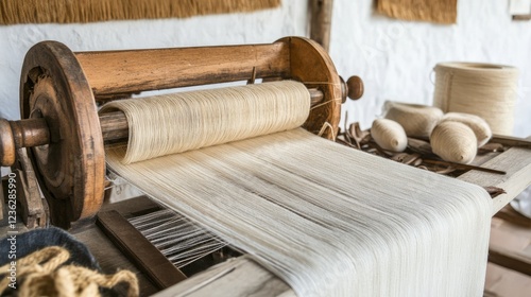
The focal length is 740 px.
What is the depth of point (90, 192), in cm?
116.9
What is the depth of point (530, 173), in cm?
153.1
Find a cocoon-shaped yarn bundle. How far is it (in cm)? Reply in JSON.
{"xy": [413, 117], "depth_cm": 181.0}
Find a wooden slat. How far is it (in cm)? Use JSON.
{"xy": [181, 66], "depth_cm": 138.4}
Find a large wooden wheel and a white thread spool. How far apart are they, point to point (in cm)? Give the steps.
Large wooden wheel: pixel (67, 133), depth ~ 115.3 cm
White thread spool: pixel (478, 91), depth ~ 201.7 cm
Difference across the image ~ 89.6 cm
Depth difference = 201.7 - 115.3 = 86.4 cm
Distance = sqrt(difference across the image**2 + depth difference**2) = sqrt(89.6**2 + 86.4**2) = 124.5 cm
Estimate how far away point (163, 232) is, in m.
1.224
